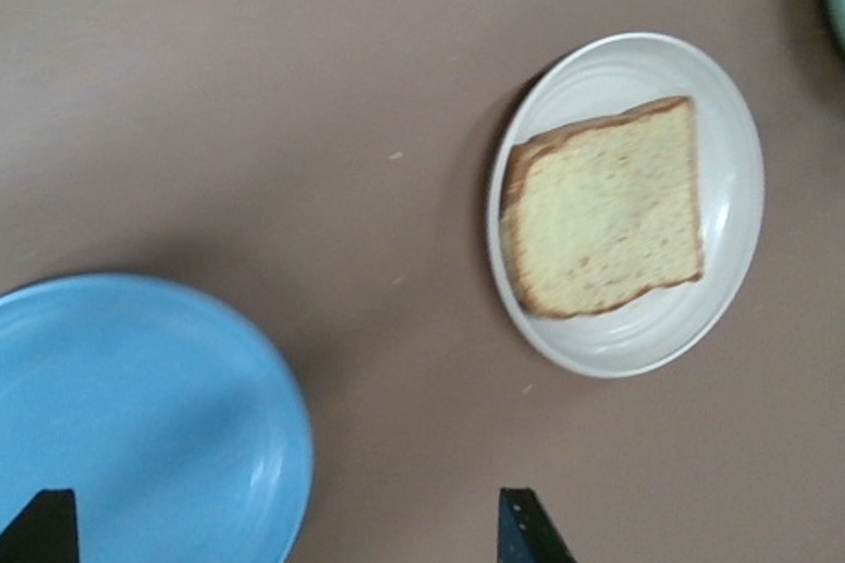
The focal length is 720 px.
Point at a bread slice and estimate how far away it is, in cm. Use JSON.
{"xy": [601, 218], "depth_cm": 41.2}
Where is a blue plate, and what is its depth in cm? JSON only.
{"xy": [122, 390], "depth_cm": 33.7}
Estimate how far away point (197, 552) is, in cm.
35.8
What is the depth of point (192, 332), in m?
0.341
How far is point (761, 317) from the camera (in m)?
0.494
